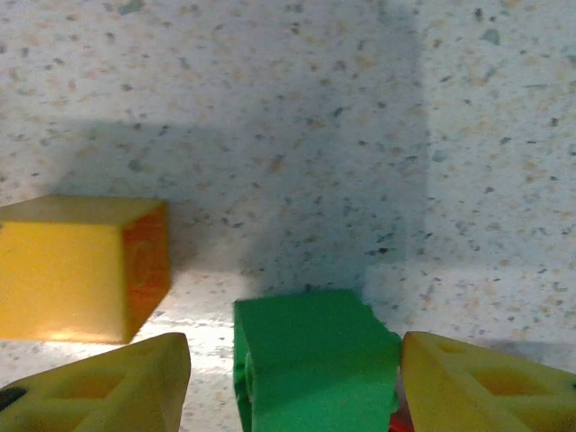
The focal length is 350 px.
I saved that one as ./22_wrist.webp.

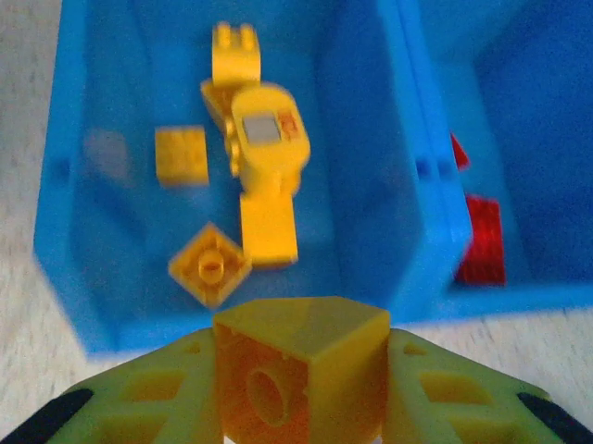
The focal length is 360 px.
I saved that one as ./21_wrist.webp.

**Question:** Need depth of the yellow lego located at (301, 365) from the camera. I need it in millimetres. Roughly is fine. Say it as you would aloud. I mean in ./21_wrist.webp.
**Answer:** seventy millimetres

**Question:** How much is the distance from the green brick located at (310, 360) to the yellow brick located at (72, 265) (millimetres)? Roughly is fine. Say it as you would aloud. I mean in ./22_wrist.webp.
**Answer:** sixty-one millimetres

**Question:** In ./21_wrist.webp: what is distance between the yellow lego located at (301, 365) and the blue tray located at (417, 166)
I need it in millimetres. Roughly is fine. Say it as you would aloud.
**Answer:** one hundred eleven millimetres

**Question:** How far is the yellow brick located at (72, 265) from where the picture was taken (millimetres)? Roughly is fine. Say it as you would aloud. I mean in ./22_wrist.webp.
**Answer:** eighty-two millimetres

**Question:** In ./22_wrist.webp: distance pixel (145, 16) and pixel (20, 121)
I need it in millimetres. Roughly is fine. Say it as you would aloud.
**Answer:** fifty millimetres

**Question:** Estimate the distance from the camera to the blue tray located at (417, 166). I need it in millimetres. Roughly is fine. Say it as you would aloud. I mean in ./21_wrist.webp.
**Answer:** one hundred fifty-four millimetres

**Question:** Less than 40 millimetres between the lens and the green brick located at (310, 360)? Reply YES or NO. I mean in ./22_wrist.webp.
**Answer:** NO

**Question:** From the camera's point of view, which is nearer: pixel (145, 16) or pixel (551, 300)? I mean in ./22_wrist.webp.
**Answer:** pixel (145, 16)

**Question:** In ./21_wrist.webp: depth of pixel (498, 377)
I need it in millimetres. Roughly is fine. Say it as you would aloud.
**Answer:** sixty-six millimetres

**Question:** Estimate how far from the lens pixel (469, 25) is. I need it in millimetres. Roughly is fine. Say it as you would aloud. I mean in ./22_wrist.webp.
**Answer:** ninety-eight millimetres

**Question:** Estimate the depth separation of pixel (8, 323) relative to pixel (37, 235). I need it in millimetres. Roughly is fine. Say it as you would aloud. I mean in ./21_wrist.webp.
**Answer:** eighty-seven millimetres

